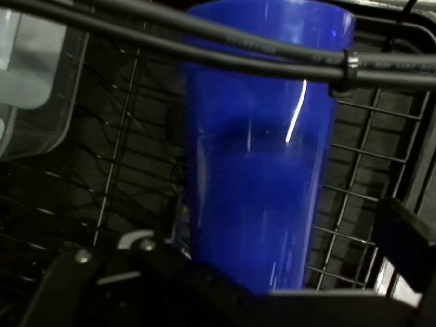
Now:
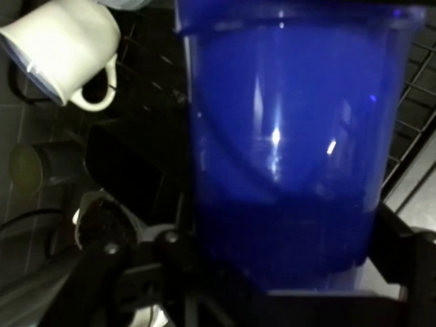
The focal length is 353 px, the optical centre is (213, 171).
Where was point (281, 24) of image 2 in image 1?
moved
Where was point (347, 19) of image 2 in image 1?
moved
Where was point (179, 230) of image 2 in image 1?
on the gripper
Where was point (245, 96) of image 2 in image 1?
moved
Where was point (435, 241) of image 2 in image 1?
on the gripper
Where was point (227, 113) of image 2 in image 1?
moved
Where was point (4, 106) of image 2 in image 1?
out of view
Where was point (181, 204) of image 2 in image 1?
on the gripper
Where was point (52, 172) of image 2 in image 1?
out of view
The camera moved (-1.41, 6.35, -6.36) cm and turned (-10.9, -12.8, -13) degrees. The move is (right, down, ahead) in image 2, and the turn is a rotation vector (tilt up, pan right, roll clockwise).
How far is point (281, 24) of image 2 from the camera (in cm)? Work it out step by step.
In image 1: it moved, so can't triangulate
Depth: about 9.3 cm
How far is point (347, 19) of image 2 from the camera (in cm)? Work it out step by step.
In image 1: it moved, so can't triangulate
Depth: about 9.2 cm
